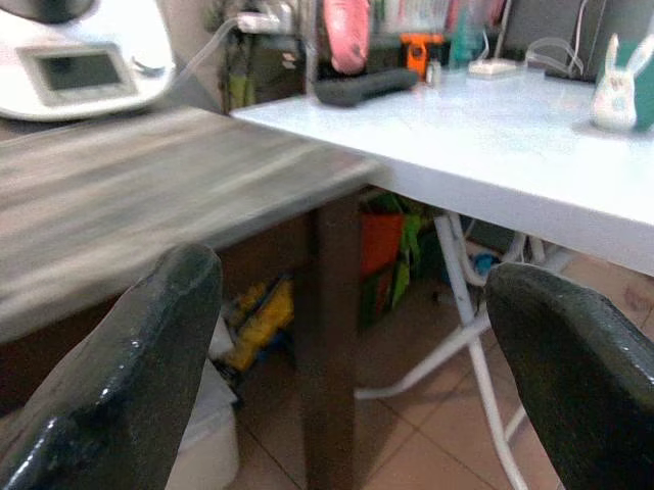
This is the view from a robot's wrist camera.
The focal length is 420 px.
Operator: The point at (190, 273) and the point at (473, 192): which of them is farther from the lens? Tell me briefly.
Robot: The point at (473, 192) is more distant.
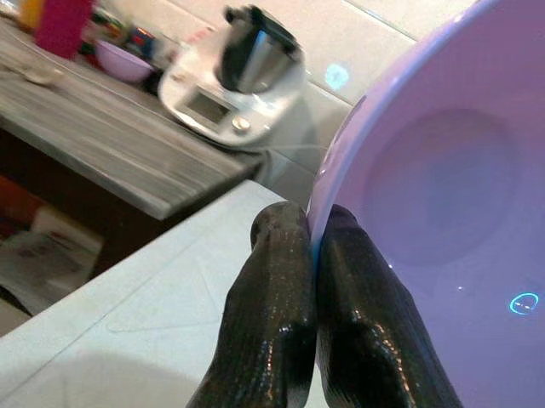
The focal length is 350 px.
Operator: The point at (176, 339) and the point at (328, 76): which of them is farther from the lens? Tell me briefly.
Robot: The point at (328, 76) is more distant.
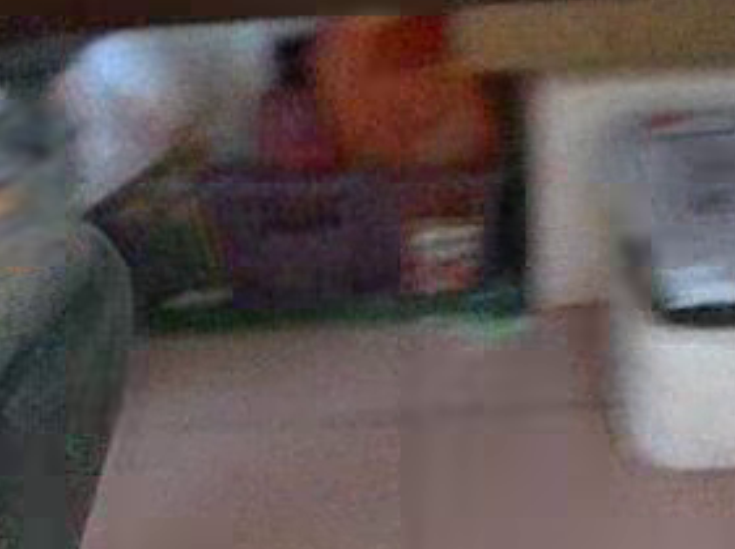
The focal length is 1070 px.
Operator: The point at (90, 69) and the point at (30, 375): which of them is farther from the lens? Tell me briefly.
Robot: The point at (90, 69) is more distant.
